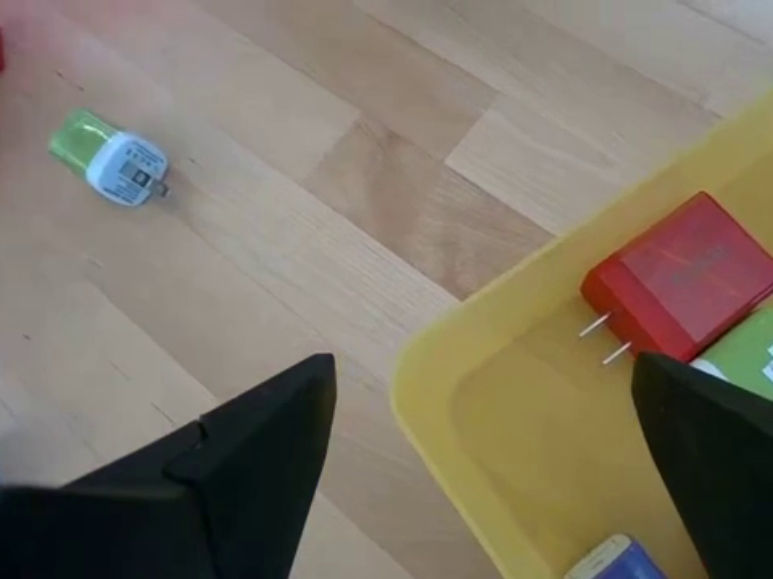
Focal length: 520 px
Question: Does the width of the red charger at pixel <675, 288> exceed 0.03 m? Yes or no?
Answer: yes

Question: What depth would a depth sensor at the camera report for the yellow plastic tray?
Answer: 0.203 m

